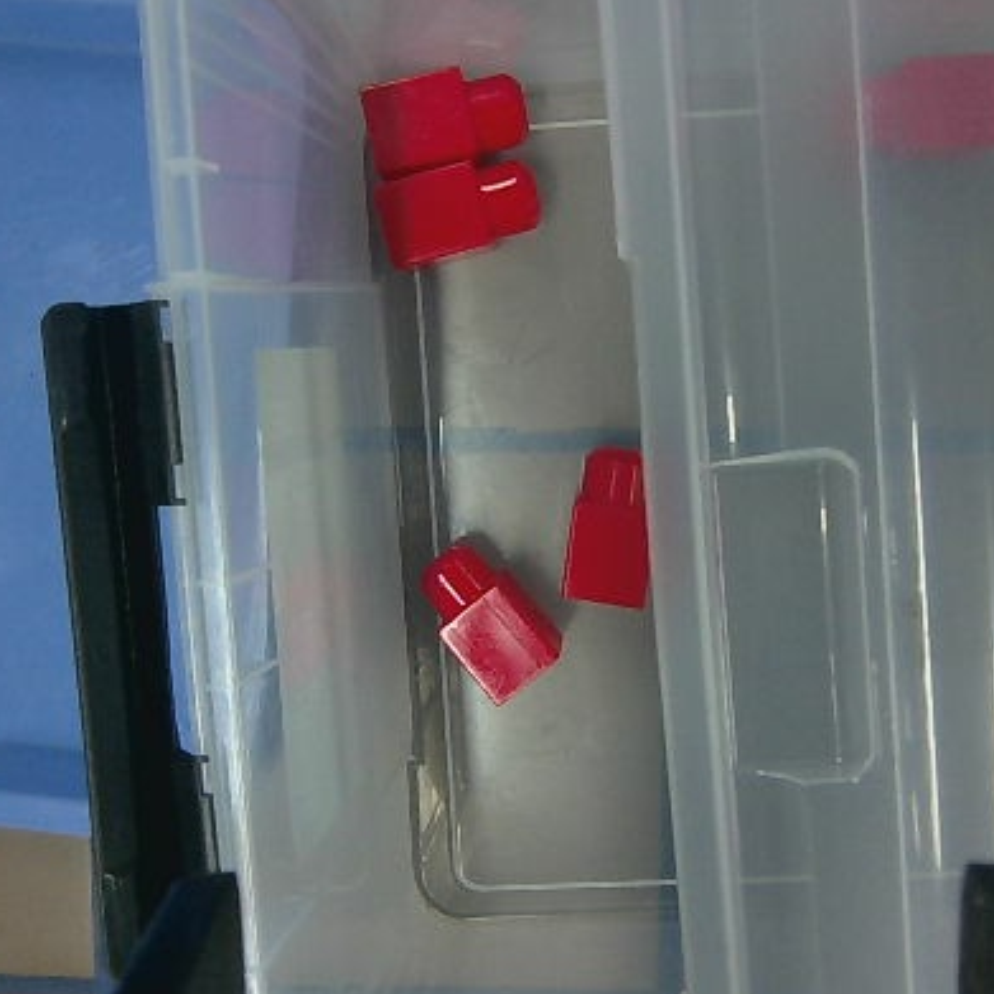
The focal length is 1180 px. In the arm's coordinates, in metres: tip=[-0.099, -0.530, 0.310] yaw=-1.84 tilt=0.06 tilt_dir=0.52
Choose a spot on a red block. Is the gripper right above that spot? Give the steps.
Red block: at (499, 631)
Spot straight below the gripper: (575, 573)
Error right in the image ≈ -0.029 m
Error up in the image ≈ -0.022 m
Image right, in the arm's axes = (cos(yaw), sin(yaw)) = (cos(-1.84), sin(-1.84)) = (-0.266, -0.964)
Image up, in the arm's axes = (-sin(yaw), cos(yaw)) = (0.964, -0.266)
Move = error right × image right + error up × image up = -0.029 × (-0.266, -0.964) + (-0.022) × (0.964, -0.266) = (-0.013, 0.034) m
Goal = tip + move = (-0.099, -0.530) + (-0.013, 0.034) = (-0.112, -0.496) m
Distance to move = √((-0.013)² + 0.034²) = 0.036 m
Lined up (within 0.02 m)? 0.036 ≥ 0.02, so no
